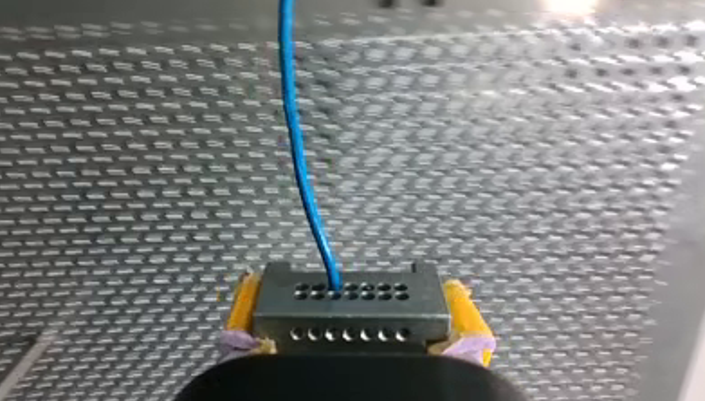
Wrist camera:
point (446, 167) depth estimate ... 42.5 centimeters
